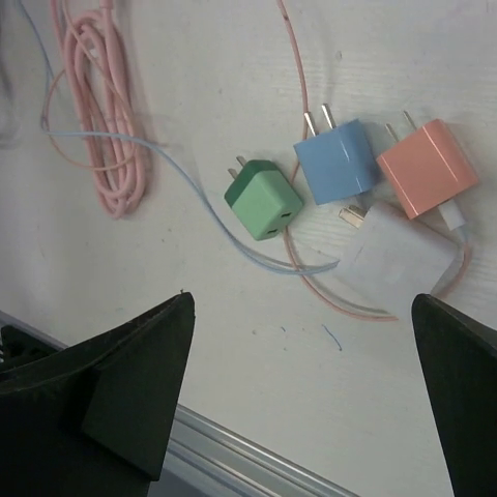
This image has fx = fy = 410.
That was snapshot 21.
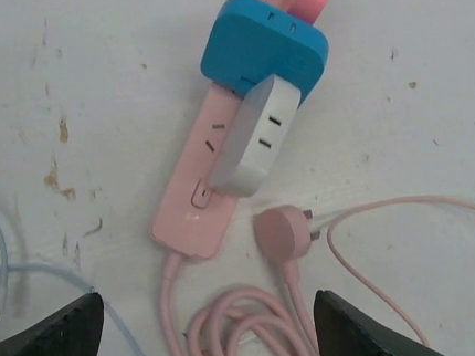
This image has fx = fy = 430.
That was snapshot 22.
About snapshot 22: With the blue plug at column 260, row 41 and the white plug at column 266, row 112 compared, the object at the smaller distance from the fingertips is the white plug.
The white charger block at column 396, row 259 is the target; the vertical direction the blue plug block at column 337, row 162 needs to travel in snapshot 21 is down.
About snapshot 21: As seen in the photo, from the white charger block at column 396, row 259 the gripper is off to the left.
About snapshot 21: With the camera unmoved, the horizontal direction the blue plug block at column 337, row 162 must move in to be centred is left.
